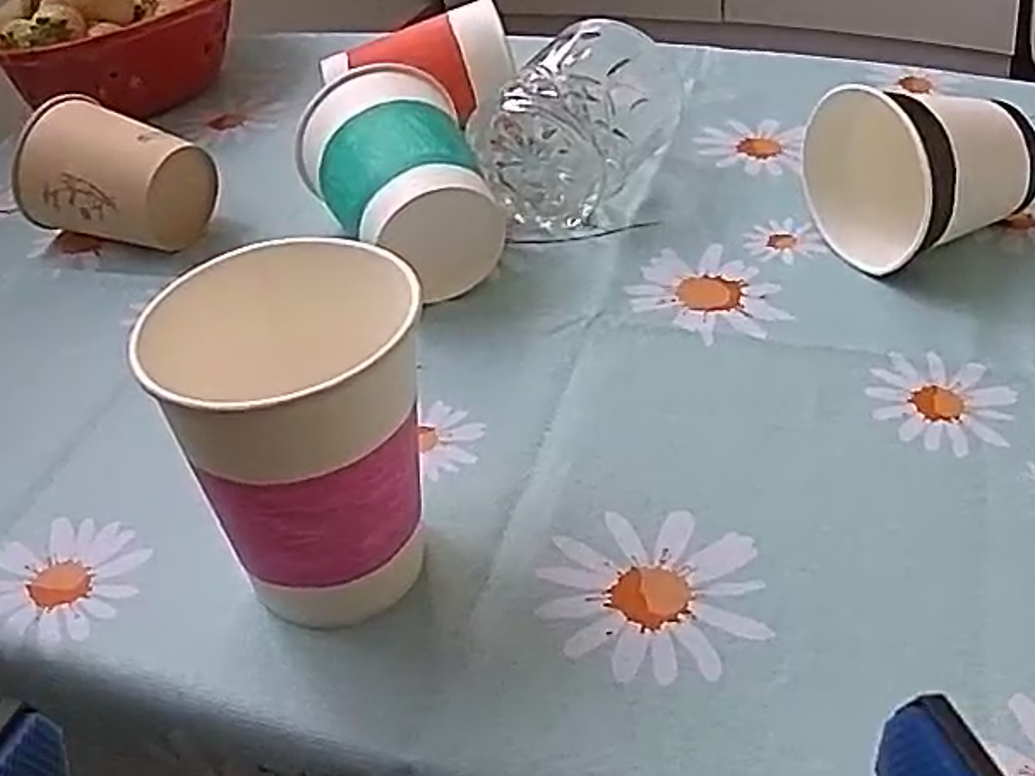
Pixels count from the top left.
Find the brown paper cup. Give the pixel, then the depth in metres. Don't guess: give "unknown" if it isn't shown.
(113, 175), 0.452 meters
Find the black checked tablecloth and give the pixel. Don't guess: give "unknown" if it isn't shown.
unknown
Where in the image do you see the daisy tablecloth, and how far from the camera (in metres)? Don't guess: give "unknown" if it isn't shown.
(821, 458), 0.328 meters
